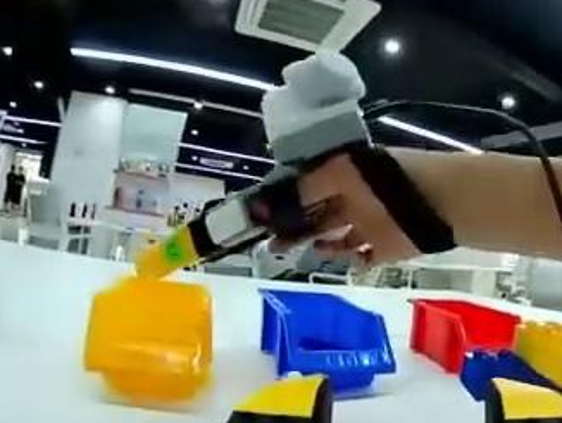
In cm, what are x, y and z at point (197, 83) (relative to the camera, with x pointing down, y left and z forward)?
(-163.3, 118.9, 454.6)

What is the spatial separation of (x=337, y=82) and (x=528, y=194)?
0.142 meters

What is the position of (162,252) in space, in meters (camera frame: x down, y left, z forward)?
(0.031, 0.094, 0.273)

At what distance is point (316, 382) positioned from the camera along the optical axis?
0.359ft

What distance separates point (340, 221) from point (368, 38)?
10.632 feet

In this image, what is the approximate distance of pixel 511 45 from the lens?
247.9cm

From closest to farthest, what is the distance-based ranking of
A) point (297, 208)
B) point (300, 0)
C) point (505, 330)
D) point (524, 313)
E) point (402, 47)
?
1. point (297, 208)
2. point (505, 330)
3. point (524, 313)
4. point (300, 0)
5. point (402, 47)

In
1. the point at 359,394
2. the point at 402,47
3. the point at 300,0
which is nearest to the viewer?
the point at 359,394

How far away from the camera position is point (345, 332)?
44.8cm

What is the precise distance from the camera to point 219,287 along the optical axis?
0.902 meters

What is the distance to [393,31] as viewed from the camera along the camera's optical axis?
9.198 ft

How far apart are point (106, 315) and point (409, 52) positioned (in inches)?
136.20

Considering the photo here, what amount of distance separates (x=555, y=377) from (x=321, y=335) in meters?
0.367

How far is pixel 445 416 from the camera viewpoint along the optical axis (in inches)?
10.81

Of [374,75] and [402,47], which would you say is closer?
[402,47]

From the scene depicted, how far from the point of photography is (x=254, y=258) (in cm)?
279.4

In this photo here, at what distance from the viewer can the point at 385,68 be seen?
344.8 cm

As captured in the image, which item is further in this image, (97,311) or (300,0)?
(300,0)

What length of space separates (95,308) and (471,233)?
0.308 meters

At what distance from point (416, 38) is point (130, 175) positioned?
126.94 inches

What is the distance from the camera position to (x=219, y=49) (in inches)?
140.34

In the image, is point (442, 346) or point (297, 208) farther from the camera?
point (442, 346)

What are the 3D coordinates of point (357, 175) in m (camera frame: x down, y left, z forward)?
(-0.022, -0.047, 0.222)
